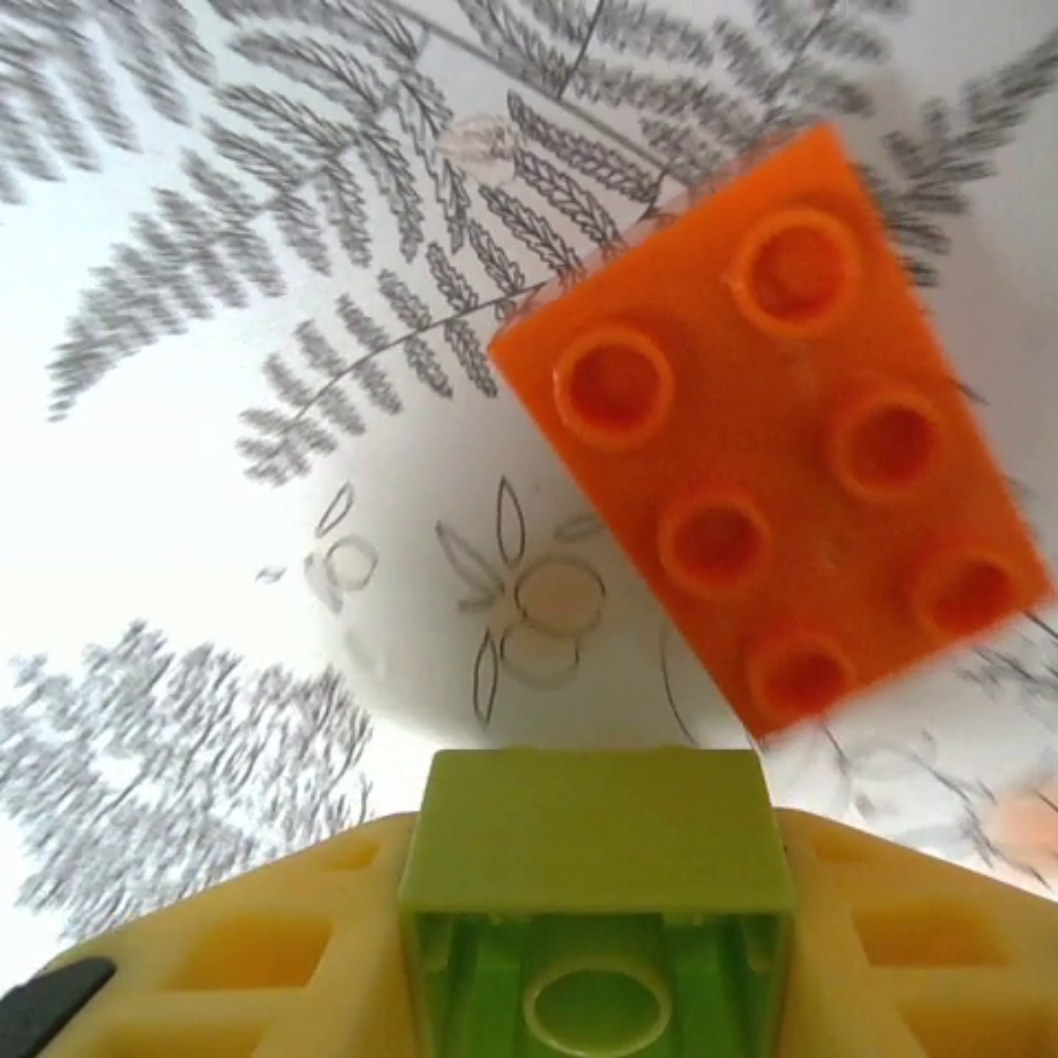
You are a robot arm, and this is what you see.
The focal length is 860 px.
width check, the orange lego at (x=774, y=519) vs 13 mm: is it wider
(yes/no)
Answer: yes
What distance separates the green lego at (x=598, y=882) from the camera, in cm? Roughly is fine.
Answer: 7 cm
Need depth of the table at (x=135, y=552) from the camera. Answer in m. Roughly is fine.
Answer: 0.10 m
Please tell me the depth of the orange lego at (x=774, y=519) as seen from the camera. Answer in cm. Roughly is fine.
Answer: 7 cm
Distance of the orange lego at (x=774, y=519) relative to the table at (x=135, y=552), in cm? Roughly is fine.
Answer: 7 cm
